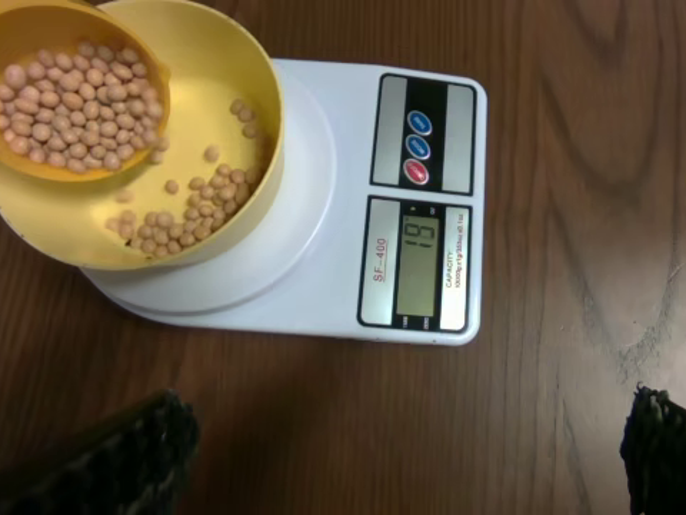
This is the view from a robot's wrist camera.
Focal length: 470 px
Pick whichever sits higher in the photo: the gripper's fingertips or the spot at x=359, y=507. the gripper's fingertips
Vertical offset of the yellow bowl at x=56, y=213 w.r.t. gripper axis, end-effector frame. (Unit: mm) up: 3
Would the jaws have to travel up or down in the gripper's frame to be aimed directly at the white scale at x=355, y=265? down
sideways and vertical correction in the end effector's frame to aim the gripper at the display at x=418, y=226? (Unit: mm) right: 3, down: 21
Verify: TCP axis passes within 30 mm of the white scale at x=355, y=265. no
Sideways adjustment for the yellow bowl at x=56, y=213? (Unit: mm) left: 151
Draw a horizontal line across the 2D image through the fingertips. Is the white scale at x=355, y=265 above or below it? above
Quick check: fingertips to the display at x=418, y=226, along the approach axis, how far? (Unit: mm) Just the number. 156
